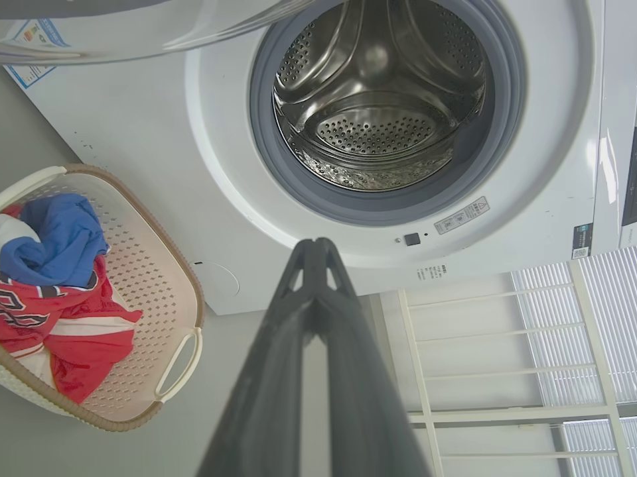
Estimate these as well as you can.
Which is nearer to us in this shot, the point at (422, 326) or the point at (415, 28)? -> the point at (415, 28)
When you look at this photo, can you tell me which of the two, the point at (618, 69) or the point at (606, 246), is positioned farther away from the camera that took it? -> the point at (606, 246)
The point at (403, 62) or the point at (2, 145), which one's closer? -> the point at (2, 145)
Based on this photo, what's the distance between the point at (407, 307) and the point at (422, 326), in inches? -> 5.5 inches
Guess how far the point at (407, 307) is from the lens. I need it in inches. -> 80.1 inches
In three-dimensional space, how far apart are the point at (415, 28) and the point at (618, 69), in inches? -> 16.0 inches
